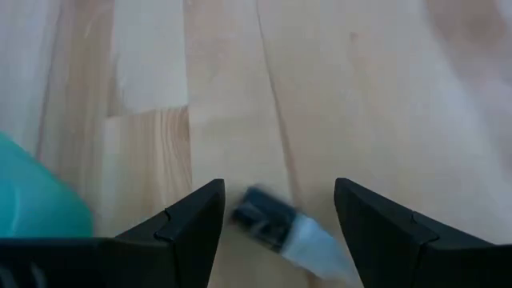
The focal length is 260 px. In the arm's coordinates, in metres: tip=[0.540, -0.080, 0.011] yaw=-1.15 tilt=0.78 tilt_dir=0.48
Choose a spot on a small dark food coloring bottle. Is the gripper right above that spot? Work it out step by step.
Small dark food coloring bottle: pixel (272, 226)
Going straight down, the gripper lands at: (281, 196)
Offset right in the picture ≈ -0.004 m
Offset up in the picture ≈ -0.015 m
Picture right, in the arm's axes = (cos(yaw), sin(yaw)) = (cos(-1.15), sin(-1.15)) = (0.408, -0.913)
Picture up, in the arm's axes = (-sin(yaw), cos(yaw)) = (0.913, 0.408)
Move = offset right × picture right + offset up × picture up = -0.004 × (0.408, -0.913) + (-0.015) × (0.913, 0.408) = (-0.015, -0.002) m
New position = tip + move = (0.540, -0.080) + (-0.015, -0.002) = (0.525, -0.082) m
Distance to move = √((-0.015)² + (-0.002)²) = 0.015 m
Lined up (within 0.02 m)? 0.015 < 0.02, so yes
